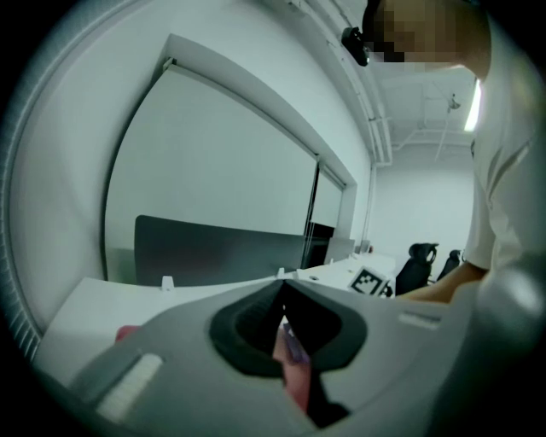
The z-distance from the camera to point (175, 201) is 18.8 inches.
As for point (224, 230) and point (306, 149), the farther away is point (306, 149).
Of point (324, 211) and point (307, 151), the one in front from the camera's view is point (307, 151).
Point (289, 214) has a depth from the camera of 38.3 inches.
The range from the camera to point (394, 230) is 81.5 inches.
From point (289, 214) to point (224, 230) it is 23.4 inches.
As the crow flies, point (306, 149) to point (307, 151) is 0.7 inches.
